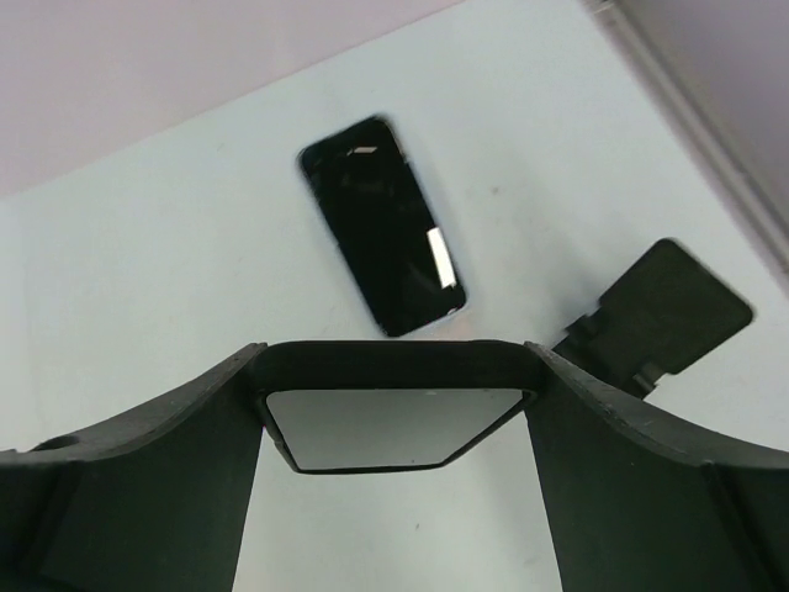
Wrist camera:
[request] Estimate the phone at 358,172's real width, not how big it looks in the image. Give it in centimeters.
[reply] About 6.6 centimeters.
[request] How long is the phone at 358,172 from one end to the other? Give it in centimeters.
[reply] close to 14.2 centimeters
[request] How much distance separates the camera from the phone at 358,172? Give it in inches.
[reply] About 12.4 inches from the camera.
